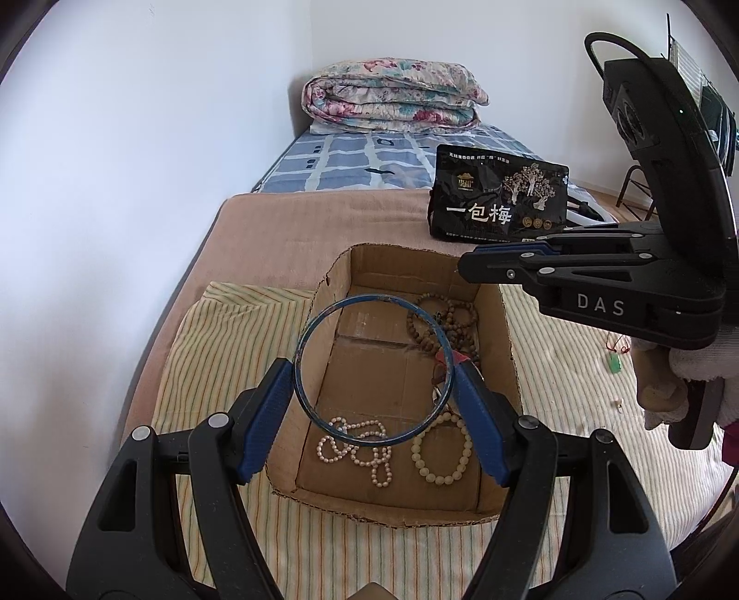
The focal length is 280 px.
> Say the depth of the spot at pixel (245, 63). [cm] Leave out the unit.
48.0
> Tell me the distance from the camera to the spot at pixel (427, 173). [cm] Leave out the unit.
67.7
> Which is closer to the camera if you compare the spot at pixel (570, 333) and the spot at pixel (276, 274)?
spot at pixel (570, 333)
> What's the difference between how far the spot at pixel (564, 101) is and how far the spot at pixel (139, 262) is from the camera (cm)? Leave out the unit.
90.4
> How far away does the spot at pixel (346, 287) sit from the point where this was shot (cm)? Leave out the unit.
33.5
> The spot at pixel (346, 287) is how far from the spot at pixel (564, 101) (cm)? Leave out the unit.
193.8
